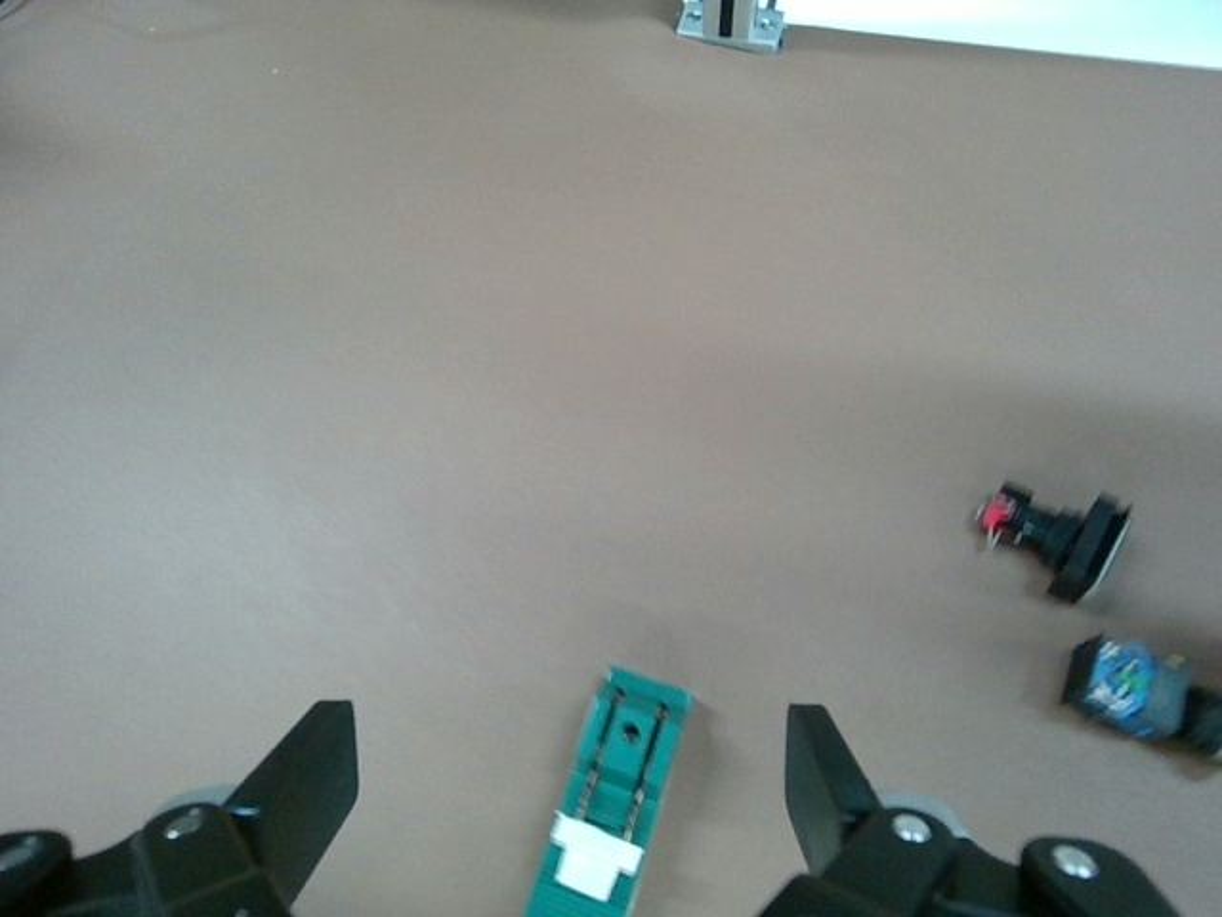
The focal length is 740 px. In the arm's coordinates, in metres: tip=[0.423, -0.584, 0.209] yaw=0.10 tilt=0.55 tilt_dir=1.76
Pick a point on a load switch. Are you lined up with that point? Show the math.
Load switch: pixel (611, 803)
Spot straight below the gripper: (620, 786)
Offset right in the image ≈ -0.004 m
Offset up in the image ≈ -0.007 m
Image right, in the arm's axes = (cos(yaw), sin(yaw)) = (cos(0.10), sin(0.10)) = (0.995, 0.100)
Image up, in the arm's axes = (-sin(yaw), cos(yaw)) = (-0.100, 0.995)
Move = offset right · image right + offset up · image up = -0.004 · (0.995, 0.100) + (-0.007) · (-0.100, 0.995) = (-0.003, -0.007) m
New position = tip + move = (0.423, -0.584) + (-0.003, -0.007) = (0.420, -0.591) m
Distance to move = √((-0.003)² + (-0.007)²) = 0.008 m
Lined up (within 0.02 m)? 0.008 < 0.02, so yes
